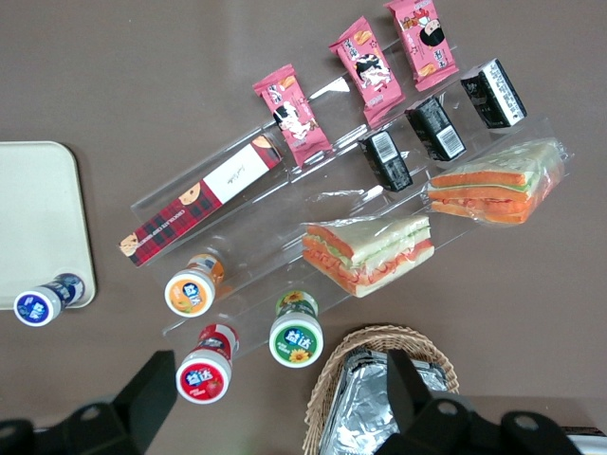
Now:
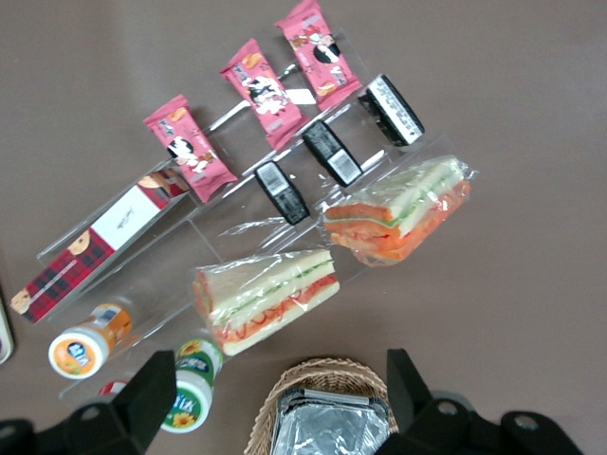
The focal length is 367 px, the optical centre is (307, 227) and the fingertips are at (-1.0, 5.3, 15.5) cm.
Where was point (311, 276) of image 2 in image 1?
[417, 237]
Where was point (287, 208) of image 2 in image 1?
[394, 175]
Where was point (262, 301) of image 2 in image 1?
[385, 253]
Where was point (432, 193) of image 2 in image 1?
[545, 168]
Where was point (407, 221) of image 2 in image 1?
[530, 188]
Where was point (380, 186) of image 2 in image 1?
[493, 159]
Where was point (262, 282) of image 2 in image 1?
[386, 235]
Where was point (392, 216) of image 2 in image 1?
[525, 181]
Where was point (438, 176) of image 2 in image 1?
[548, 154]
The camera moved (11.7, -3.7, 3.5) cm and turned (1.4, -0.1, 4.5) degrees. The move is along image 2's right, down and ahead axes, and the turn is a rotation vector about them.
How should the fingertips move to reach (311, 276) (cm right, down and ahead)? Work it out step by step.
Match in image 1: (417, 237)
Lens distortion: small
With the camera's turn undone = (417, 237) rotated by (-1.4, 0.1, -4.5) degrees = (419, 237)
Parallax in x = 419 - 311 = 108 px
Pixels from centre = 419 - 307 = 112 px
Depth = (focal length × move right - pixels from centre × move ahead) / parallax = (367 × 11.7 - 112 × 3.5) / 108 = (4293.9 - 392) / 108 = 3901.9 / 108 = 36.1 cm
Right of the camera = (x - centre x) × depth / focal length = (311 - 307) × 36.1 / 367 = 0.4 cm
Down from the camera = (y - centre y) × depth / focal length = (276 - 227) × 36.1 / 367 = 4.8 cm
Offset = (right, down, depth) - fingertips = (0.4, 4.8, 36.1) - (-1.0, 5.3, 15.5) = (1.4, -0.5, 20.6) cm
Between the fingers? no
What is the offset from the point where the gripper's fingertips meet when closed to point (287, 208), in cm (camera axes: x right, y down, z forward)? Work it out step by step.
Match in image 1: (394, 175)
Lens distortion: small
With the camera's turn undone = (394, 175) rotated by (-1.4, 0.1, -4.5) degrees = (390, 177)
Parallax in x = 390 - 287 = 103 px
Pixels from centre = 390 - 307 = 83 px
Depth = (focal length × move right - pixels from centre × move ahead) / parallax = (367 × 11.7 - 83 × 3.5) / 103 = (4293.9 - 290.5) / 103 = 4003.4 / 103 = 38.9 cm
Right of the camera = (x - centre x) × depth / focal length = (287 - 307) × 38.9 / 367 = -2.1 cm
Down from the camera = (y - centre y) × depth / focal length = (208 - 227) × 38.9 / 367 = -2.0 cm
Offset = (right, down, depth) - fingertips = (-2.1, -2.0, 38.9) - (-1.0, 5.3, 15.5) = (-1.1, -7.3, 23.4) cm
Between the fingers? no
